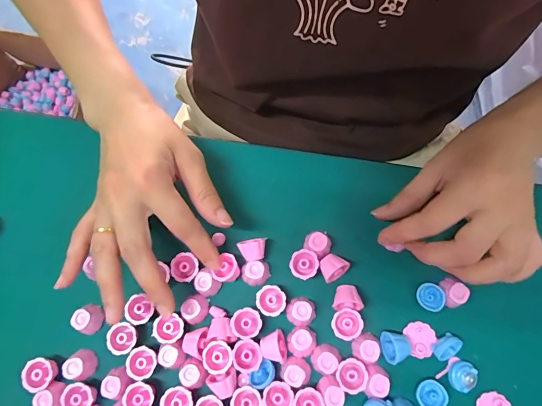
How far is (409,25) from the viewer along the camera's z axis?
212 millimetres

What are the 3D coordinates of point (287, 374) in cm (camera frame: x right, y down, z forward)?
(1.1, 11.4, 24.2)

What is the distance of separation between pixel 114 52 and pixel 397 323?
11.66 inches

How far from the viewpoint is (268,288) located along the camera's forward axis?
0.850 feet

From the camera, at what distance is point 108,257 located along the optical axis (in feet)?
0.75

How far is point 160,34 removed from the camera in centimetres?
119.0

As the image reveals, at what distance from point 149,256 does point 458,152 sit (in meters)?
0.22

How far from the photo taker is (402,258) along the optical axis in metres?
0.27

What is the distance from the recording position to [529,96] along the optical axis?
0.26m

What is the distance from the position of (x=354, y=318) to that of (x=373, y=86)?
18.0 centimetres

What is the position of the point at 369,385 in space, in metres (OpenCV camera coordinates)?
(0.065, 0.121, 0.239)

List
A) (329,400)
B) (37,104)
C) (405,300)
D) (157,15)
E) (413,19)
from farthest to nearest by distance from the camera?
1. (157,15)
2. (37,104)
3. (405,300)
4. (329,400)
5. (413,19)

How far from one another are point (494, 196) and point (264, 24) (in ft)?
0.59

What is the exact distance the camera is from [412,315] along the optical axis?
0.26 meters

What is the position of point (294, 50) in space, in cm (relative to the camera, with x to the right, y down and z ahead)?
(1.7, -10.5, 25.1)

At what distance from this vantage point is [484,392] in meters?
0.24

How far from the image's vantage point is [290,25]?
230 millimetres

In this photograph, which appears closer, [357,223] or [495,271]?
[495,271]

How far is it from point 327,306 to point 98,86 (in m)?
0.24

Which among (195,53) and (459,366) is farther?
(195,53)

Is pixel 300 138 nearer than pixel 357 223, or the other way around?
pixel 357 223

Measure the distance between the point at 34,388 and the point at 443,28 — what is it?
0.35 meters

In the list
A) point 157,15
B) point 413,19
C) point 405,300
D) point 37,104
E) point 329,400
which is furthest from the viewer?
point 157,15
